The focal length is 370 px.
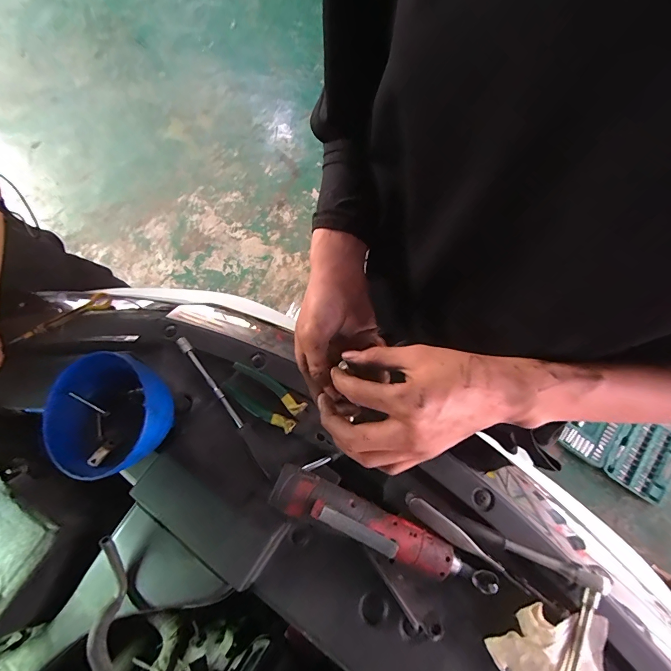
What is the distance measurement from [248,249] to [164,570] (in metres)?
1.36

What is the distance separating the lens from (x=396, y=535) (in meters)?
0.43

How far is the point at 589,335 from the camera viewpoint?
0.24 m

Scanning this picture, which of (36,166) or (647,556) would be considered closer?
(647,556)

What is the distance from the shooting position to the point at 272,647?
535 millimetres

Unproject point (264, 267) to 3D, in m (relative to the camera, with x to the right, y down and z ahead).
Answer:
(-0.305, -0.289, 1.581)

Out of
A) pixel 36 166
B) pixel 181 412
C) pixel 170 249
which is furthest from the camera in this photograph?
pixel 36 166

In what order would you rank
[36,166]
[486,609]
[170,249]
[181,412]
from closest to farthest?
[486,609] → [181,412] → [170,249] → [36,166]

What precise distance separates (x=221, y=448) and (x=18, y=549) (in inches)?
10.07

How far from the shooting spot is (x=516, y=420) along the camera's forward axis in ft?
0.87

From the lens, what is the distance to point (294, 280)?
153.2cm

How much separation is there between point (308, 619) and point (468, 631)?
0.636ft

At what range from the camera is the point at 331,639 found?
1.481 feet

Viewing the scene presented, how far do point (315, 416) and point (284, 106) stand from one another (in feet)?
6.56

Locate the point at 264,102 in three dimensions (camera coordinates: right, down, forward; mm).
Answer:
(-386, -1262, 1999)

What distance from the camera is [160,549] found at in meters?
0.46

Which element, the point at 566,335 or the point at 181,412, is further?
the point at 181,412

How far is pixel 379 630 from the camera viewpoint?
17.66 inches

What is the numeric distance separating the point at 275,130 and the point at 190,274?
924mm

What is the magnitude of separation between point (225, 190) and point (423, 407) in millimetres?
1830

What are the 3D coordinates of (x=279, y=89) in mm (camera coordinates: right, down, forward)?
(-302, -1336, 2003)

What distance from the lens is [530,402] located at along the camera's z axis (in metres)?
0.26
